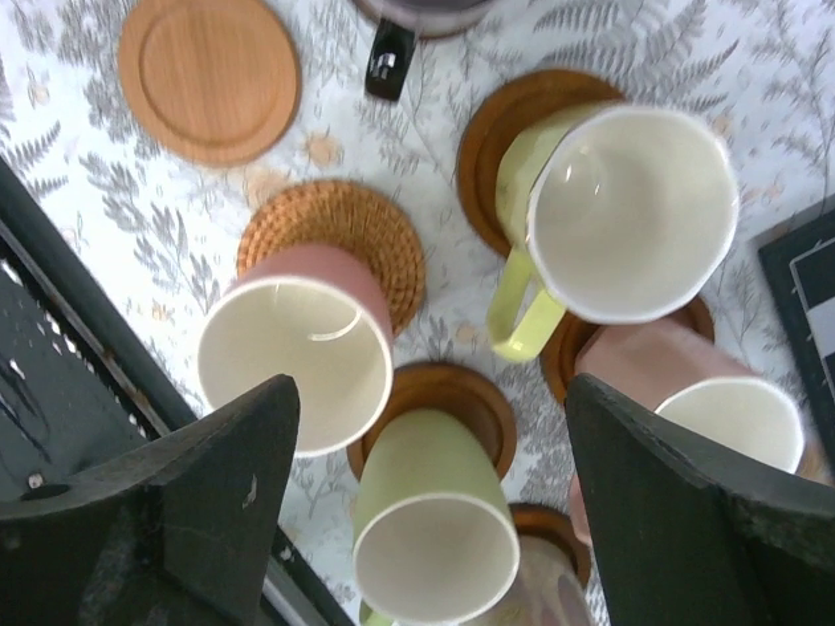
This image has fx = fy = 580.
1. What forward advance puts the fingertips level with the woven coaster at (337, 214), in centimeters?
approx. 16.7cm
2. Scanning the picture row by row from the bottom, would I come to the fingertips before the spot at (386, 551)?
no
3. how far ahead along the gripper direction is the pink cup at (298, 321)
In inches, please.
approx. 4.8in
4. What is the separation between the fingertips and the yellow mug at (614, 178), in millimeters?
approx. 188mm
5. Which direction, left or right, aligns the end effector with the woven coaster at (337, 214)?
left
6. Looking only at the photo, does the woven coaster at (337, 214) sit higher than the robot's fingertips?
yes
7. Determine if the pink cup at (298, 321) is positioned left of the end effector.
yes
